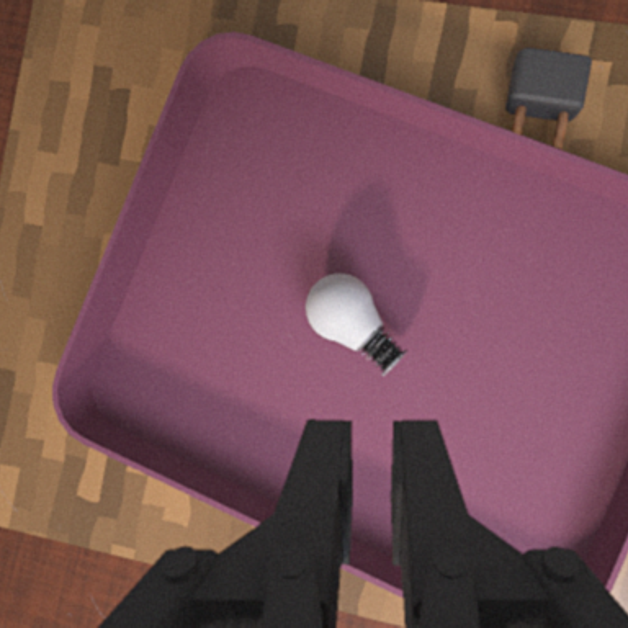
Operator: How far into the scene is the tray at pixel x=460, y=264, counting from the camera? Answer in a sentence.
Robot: The tray at pixel x=460, y=264 sits 21.3 cm from the camera.
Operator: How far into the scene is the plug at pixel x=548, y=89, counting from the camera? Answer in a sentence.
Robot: The plug at pixel x=548, y=89 sits 19.6 cm from the camera.
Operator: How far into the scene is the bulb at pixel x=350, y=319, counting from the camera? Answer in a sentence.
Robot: The bulb at pixel x=350, y=319 sits 18.9 cm from the camera.
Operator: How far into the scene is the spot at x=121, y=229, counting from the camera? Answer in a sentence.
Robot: The spot at x=121, y=229 sits 20.7 cm from the camera.
